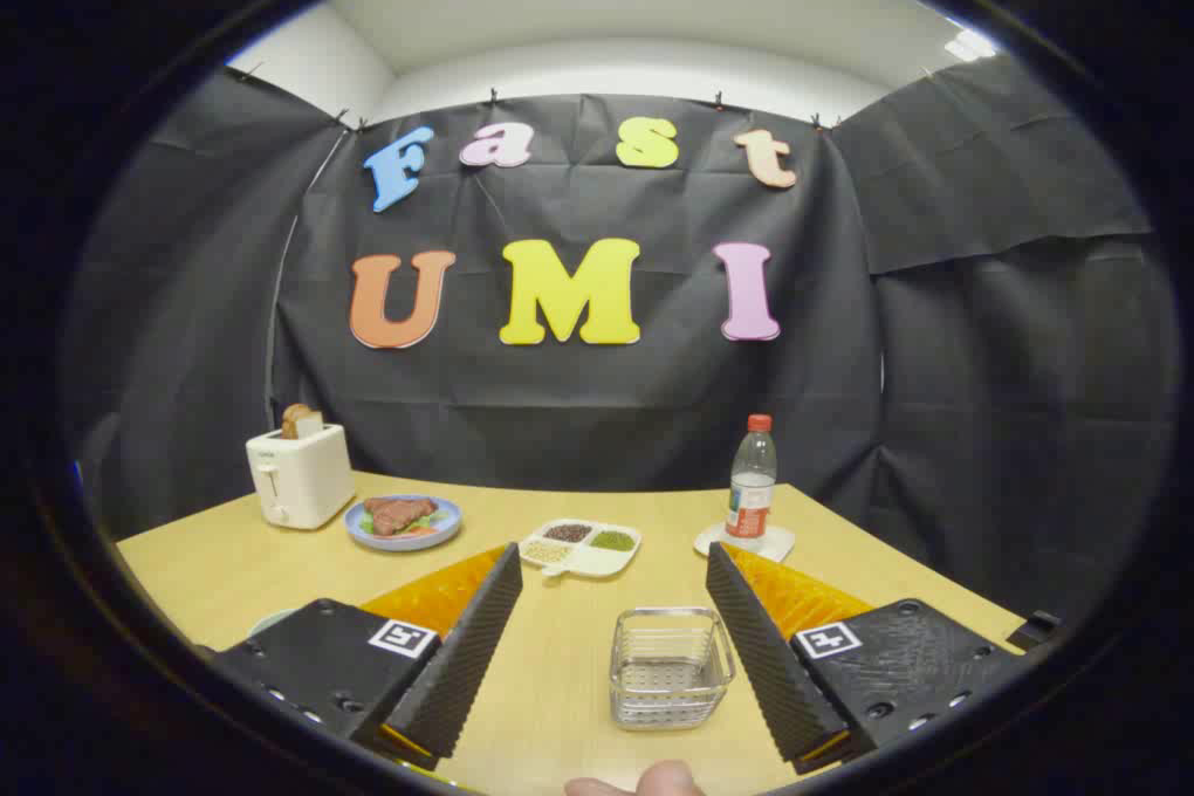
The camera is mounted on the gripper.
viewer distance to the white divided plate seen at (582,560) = 444 mm
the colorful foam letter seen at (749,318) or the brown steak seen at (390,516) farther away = the colorful foam letter
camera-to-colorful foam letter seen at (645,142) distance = 973 mm
